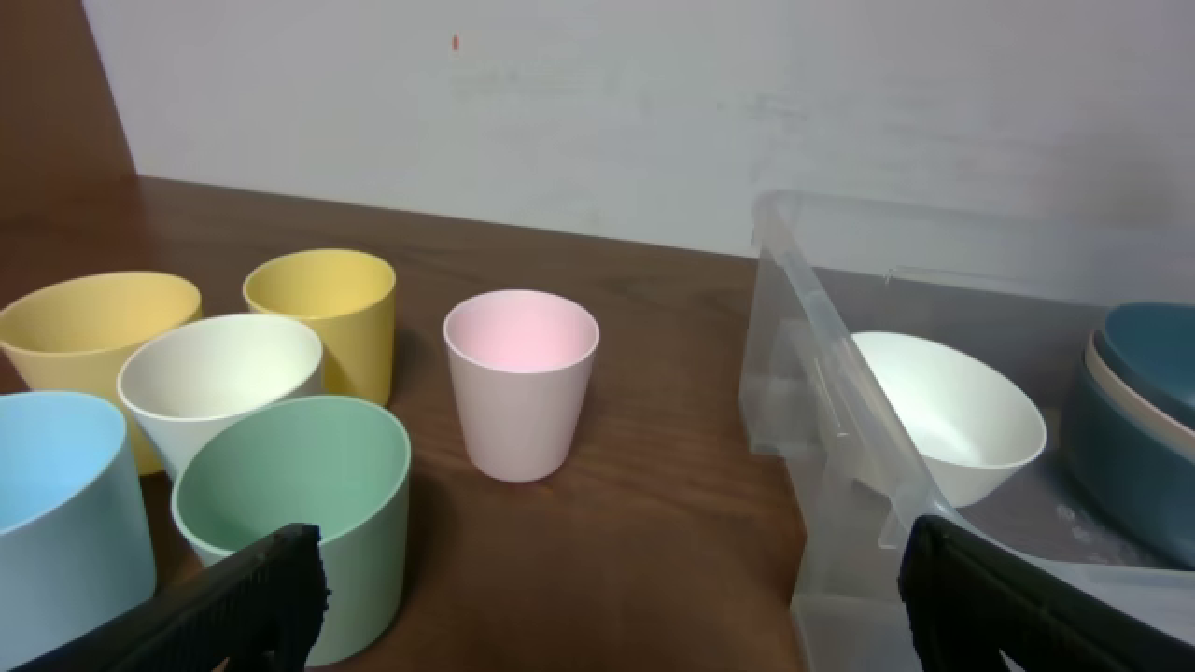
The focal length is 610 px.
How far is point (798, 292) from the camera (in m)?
0.255
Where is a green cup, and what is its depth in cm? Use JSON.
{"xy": [305, 463], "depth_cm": 25.4}
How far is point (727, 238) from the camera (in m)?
0.605
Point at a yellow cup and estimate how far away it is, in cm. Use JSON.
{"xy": [77, 325], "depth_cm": 30.2}
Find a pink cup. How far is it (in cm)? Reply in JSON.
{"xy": [520, 335], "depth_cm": 34.2}
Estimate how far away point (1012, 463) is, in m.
0.309
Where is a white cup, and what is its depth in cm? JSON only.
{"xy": [234, 363], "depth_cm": 29.1}
